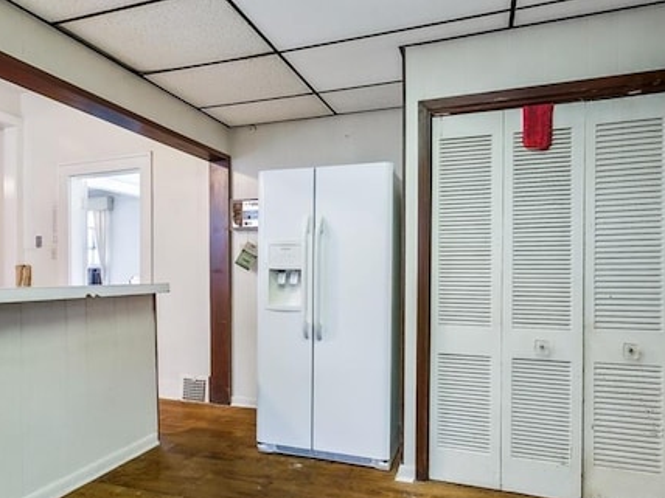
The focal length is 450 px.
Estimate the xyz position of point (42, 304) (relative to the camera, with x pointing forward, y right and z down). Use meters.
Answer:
(2.34, -1.53, 0.30)

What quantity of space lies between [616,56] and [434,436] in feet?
7.13

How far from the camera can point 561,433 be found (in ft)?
7.39

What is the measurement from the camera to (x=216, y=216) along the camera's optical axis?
3.93 metres

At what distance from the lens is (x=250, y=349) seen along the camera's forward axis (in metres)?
3.85

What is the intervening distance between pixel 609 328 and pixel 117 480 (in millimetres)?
2802

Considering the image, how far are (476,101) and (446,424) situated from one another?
1.78 metres

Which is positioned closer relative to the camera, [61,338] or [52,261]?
[61,338]

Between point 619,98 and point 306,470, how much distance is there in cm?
264

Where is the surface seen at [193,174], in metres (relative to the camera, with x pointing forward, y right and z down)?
(4.10, -1.26, -0.66)

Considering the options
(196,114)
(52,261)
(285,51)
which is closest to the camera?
(285,51)

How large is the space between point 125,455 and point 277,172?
2.06 m

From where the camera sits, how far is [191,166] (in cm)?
412

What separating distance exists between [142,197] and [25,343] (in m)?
2.24

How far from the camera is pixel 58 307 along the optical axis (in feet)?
7.93

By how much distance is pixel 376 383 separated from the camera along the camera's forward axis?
2.67 m

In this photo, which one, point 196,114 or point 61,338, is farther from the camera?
point 196,114

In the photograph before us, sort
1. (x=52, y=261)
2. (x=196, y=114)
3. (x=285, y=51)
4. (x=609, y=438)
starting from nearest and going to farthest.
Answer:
(x=609, y=438), (x=285, y=51), (x=196, y=114), (x=52, y=261)

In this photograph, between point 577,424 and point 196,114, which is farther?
point 196,114

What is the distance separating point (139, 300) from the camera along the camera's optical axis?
3.00 meters

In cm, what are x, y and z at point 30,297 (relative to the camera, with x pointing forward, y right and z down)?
(209, -142, 23)

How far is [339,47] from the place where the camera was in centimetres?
259

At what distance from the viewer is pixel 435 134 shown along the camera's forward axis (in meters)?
2.56
